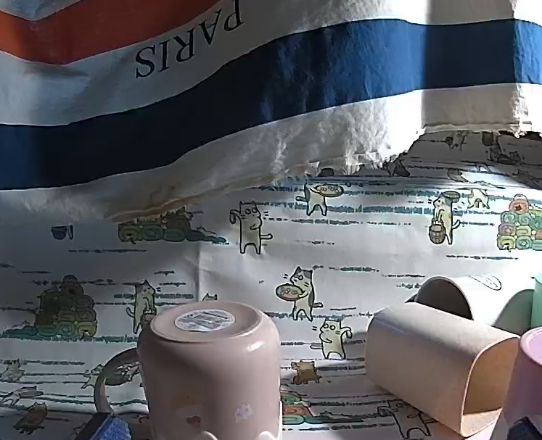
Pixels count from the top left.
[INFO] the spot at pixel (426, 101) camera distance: 0.392 meters.
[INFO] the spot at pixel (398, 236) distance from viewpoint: 0.433 meters.
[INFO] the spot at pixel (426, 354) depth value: 0.274 meters.
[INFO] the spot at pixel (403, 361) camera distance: 0.292 meters.
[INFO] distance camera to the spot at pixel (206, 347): 0.213 meters.
